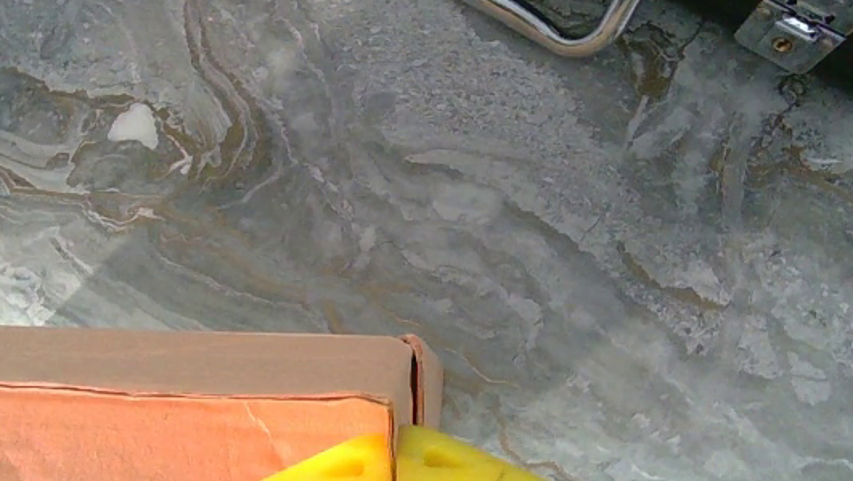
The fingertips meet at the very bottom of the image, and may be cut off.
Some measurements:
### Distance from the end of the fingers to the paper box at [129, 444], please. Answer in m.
roughly 0.053 m

